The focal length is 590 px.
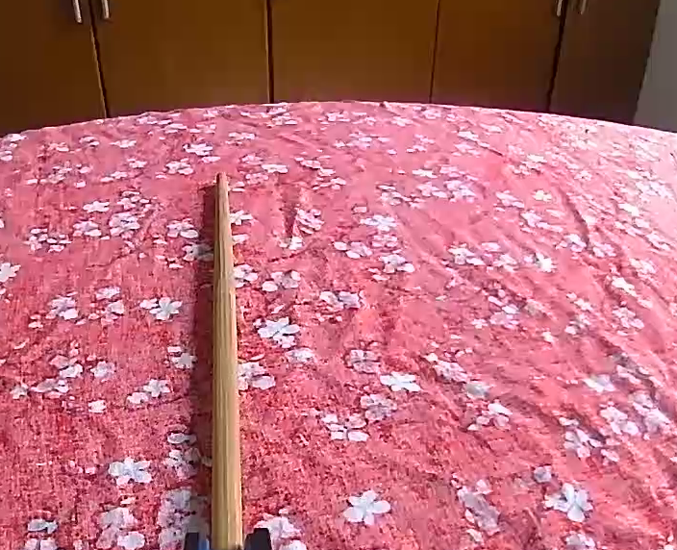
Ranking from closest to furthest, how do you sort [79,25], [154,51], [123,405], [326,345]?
[123,405] → [326,345] → [79,25] → [154,51]

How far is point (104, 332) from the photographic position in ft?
0.565

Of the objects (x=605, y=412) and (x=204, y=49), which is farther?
(x=204, y=49)

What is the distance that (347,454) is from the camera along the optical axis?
0.474 ft

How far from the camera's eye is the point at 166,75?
49.26 inches

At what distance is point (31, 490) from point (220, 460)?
0.160ft

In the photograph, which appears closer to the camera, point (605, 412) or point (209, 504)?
point (209, 504)

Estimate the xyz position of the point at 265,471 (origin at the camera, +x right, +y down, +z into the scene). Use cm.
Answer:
(-1.7, 4.7, 13.8)

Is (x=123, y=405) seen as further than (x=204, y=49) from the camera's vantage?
No

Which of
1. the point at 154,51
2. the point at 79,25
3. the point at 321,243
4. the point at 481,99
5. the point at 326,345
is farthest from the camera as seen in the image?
the point at 481,99

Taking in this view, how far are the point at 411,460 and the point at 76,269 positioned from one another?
0.431ft

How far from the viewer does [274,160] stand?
0.269m

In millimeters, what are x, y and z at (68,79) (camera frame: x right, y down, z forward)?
(-561, -458, 1168)

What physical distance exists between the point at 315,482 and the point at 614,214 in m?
0.212

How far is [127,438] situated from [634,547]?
13.7 cm

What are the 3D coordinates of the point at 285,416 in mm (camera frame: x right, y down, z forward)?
(-14, 37, 152)

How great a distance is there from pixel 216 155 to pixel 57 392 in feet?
0.491

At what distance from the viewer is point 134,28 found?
1.157 meters

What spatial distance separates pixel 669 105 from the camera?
156.1 centimetres

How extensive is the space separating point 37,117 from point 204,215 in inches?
46.92

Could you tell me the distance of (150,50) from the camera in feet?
3.940

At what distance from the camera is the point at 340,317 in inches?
7.37

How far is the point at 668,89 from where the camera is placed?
1.549 metres
